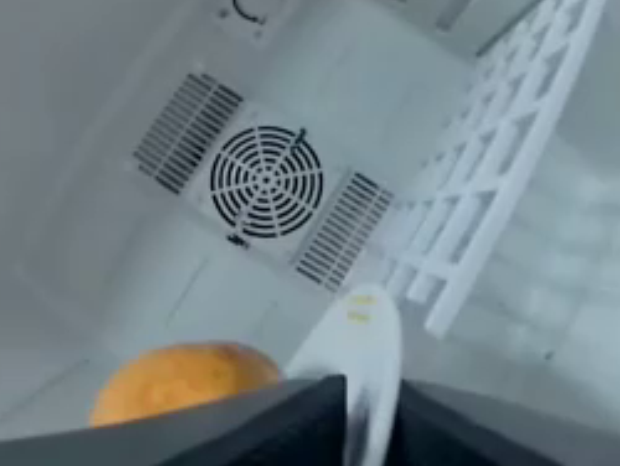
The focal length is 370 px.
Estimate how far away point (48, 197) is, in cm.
21.7
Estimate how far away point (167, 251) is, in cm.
24.8
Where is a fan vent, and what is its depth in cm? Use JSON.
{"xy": [264, 177], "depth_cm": 26.1}
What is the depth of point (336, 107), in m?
0.276
